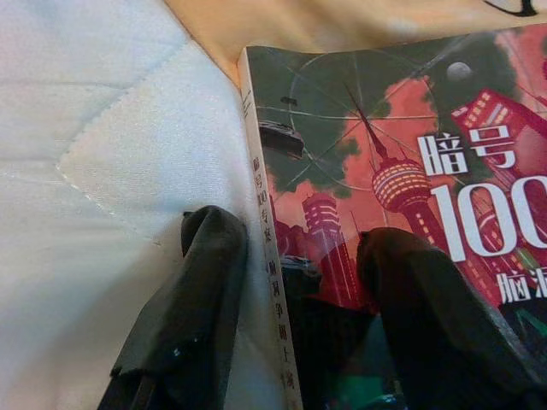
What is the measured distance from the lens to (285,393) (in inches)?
3.64

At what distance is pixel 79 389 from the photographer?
0.083 m

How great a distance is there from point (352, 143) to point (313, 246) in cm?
3.5

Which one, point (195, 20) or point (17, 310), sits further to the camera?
point (195, 20)

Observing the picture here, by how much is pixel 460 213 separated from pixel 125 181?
9.9 cm

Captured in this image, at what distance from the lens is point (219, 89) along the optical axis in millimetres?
110

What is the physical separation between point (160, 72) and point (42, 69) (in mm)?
31

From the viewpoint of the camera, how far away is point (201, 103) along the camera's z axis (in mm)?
107

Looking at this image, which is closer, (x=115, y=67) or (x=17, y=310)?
(x=17, y=310)

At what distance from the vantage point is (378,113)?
0.110m

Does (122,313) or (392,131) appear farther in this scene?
(392,131)

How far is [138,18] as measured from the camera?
0.105 meters

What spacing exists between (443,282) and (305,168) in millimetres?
49

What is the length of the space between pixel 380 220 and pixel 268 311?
0.042 metres

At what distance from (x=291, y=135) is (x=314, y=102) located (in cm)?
1.4

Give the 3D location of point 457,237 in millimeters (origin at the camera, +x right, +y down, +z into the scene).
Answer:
(55, 10, 104)

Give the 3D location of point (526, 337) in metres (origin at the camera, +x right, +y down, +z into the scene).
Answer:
(0.071, 0.038, 0.098)

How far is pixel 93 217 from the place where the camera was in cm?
9.3

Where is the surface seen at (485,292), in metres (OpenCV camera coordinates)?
(0.061, 0.026, 0.100)

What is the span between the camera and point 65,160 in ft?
0.313

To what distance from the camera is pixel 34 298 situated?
0.277ft
